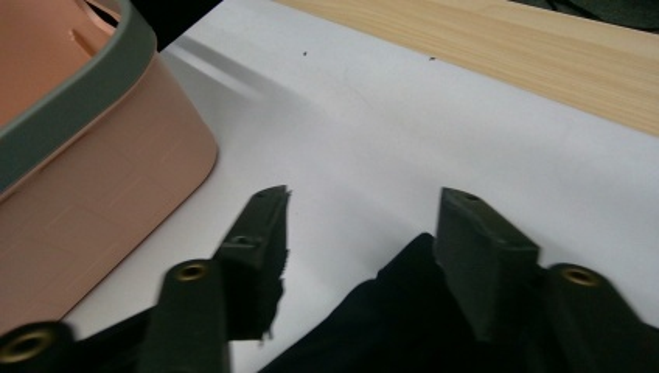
Looking at pixel (140, 58) and pixel (179, 148), the camera sits closer to pixel (140, 58).
Comparing how far pixel (90, 143) and pixel (603, 143) are from the camera, the nearer is pixel (90, 143).
From the lens, pixel (181, 98) is about 169 millimetres away.
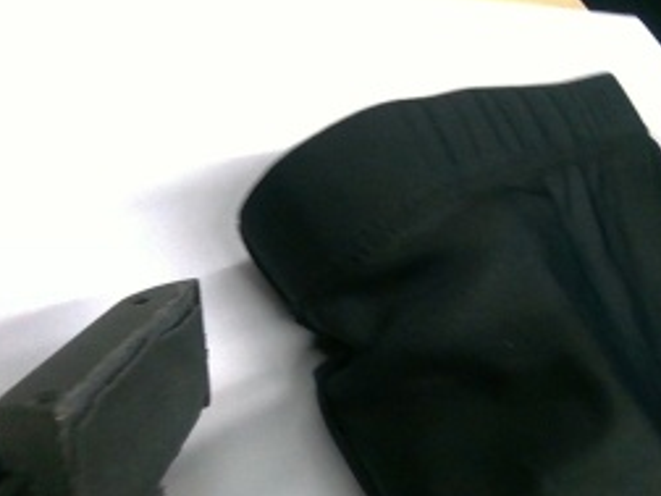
Looking at pixel (237, 64) and pixel (428, 334), the camera sits closer to pixel (428, 334).
Comparing how far pixel (245, 457) and pixel (483, 6) are from the camera, the nearer is pixel (245, 457).
From the lens, pixel (531, 106) is about 168 millimetres away.
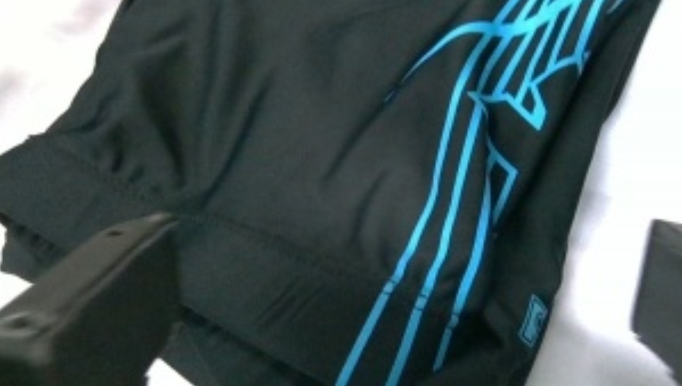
From the lens, pixel (343, 195) is about 148 millimetres away.
